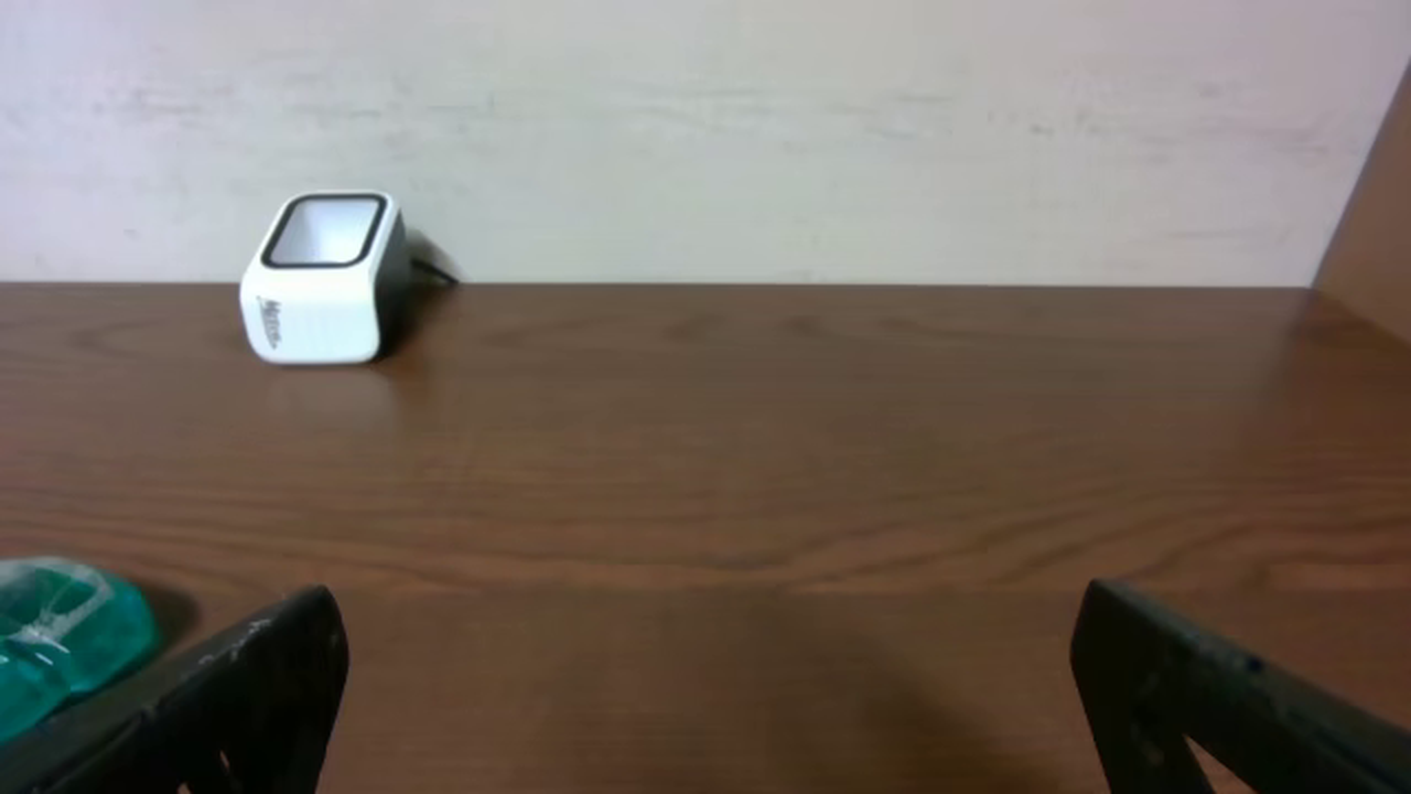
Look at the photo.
Operator: At what distance from the camera does the scanner appear? A rough figure will do.
Robot: 457 millimetres
Operator: Set the gripper width for the scanner: how wide is it? A rough figure will do.
Robot: 110 millimetres
Operator: What distance separates the bottle from the camera? A rough figure will do.
Robot: 250 millimetres
Operator: If I drew a straight line from the bottle near (67, 642) to the scanner near (322, 281), how long would it be? A rough figure will do.
Robot: 263 millimetres
